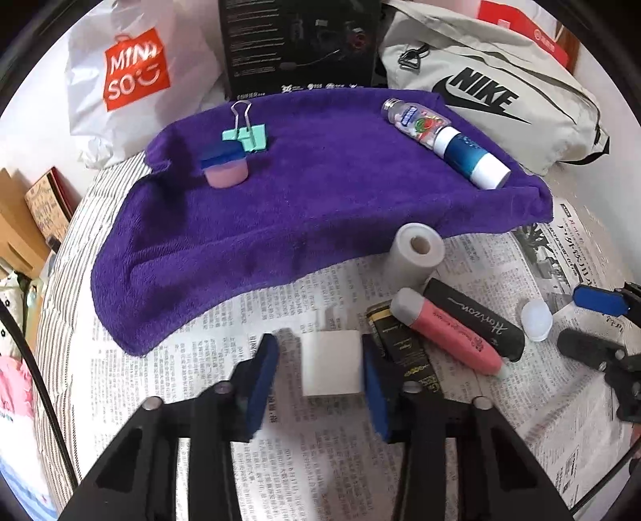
> Suppose the white block near (331, 364) is to be moved into the black marker near (475, 319)'s column of the photo. Is the needed shift toward the right?
yes
> A shout from the camera bounces off each object. Which of the green binder clip near (246, 132) or the black-and-gold tube near (405, 353) sends its echo back quicker?
the black-and-gold tube
> Within the frame, could more equal-width items be lined up side by side to the right of the white paper roll near (417, 251) than to its left?
no
> To avoid crossing, the arm entering from the image's right edge should take which object, the green binder clip near (246, 132) or the black-and-gold tube near (405, 353)?
the black-and-gold tube
> Measuring how far the newspaper near (224, 361) is from the black-and-gold tube near (405, 353), with the tape's end hooked on the newspaper near (224, 361), which way does the tape run across the photo: left or right?
right
> If you were aiming the camera, would you swing it right or left to put the newspaper near (224, 361) dead centre?
left
